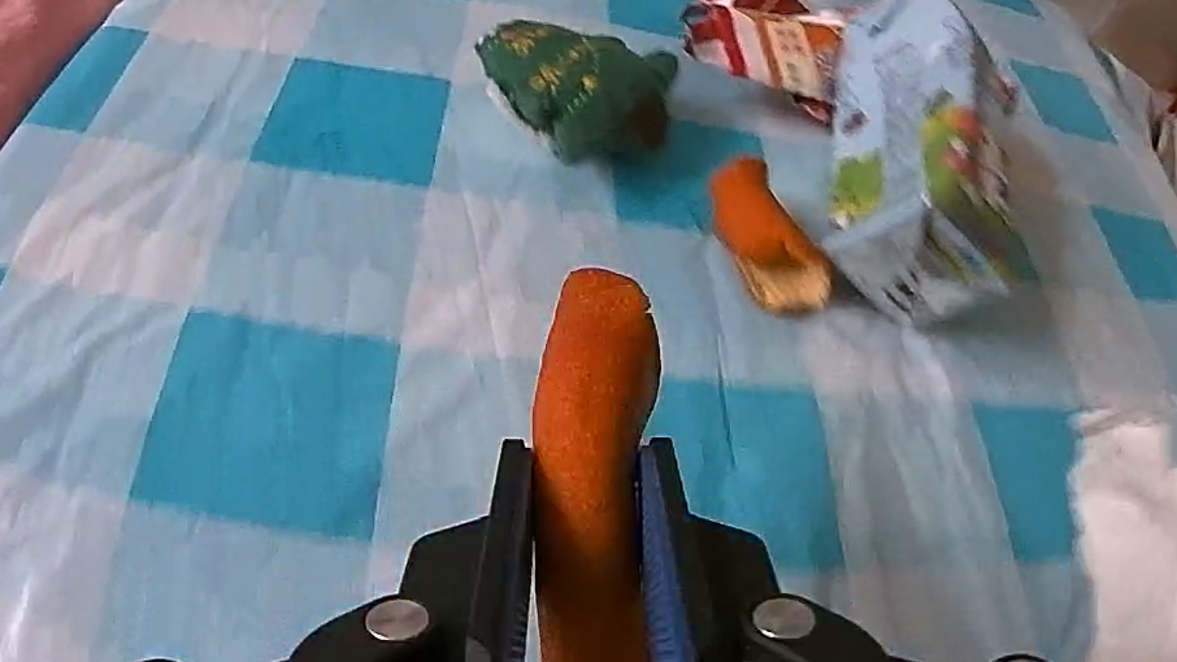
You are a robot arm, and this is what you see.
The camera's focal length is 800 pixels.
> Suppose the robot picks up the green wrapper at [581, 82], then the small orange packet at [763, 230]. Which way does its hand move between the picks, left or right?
right
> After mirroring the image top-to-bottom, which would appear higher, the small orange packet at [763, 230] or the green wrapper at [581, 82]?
the small orange packet
